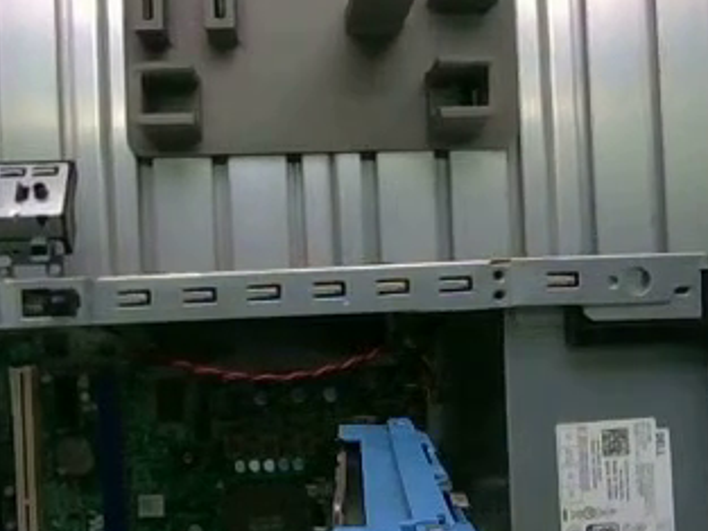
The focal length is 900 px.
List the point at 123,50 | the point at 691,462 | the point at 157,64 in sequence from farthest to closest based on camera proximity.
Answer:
the point at 123,50 > the point at 157,64 > the point at 691,462

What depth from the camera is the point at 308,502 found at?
457mm

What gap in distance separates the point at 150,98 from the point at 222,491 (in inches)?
7.97

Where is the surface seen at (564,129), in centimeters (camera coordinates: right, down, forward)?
(11.4, -7.4, 49.0)

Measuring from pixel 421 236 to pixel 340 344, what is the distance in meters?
0.074

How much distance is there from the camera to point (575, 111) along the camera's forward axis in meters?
0.492

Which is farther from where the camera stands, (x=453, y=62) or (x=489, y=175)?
(x=489, y=175)

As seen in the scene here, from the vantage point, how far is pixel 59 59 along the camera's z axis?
0.473 metres

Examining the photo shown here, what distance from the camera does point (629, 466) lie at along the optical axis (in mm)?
327

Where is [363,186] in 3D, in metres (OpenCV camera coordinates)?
(0.005, -0.042, 0.484)

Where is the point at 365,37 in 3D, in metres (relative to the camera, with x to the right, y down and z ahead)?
(0.006, -0.121, 0.476)

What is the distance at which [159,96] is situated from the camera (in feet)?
1.477

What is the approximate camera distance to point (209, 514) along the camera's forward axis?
1.492ft

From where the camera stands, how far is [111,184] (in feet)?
1.555

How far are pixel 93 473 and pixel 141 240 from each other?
12.3 centimetres

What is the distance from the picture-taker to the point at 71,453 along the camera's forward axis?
1.462 feet

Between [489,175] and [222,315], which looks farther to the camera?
[489,175]

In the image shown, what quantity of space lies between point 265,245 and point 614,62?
0.215m

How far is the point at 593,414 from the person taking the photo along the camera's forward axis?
327 millimetres

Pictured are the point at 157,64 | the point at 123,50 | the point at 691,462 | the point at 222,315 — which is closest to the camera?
the point at 222,315

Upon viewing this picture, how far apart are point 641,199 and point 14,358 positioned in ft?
1.122

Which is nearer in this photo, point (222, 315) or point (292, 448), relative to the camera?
point (222, 315)

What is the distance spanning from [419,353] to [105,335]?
0.161 metres
